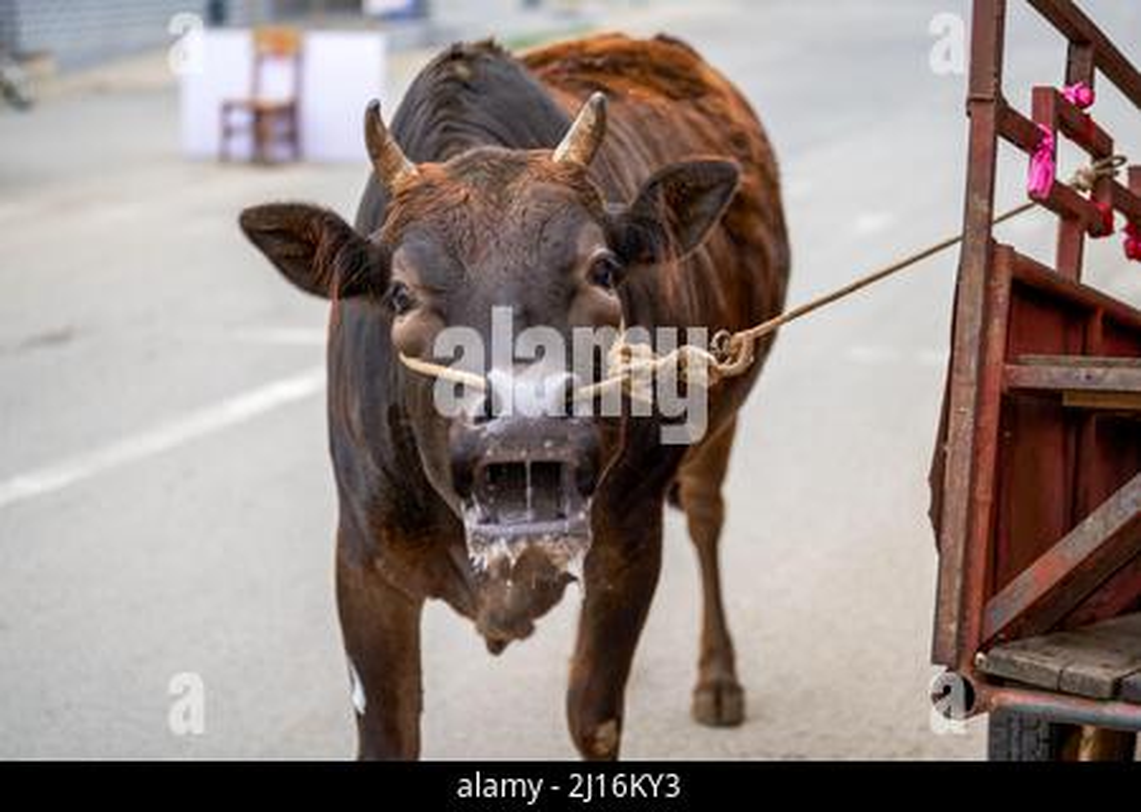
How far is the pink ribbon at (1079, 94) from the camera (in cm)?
439.5
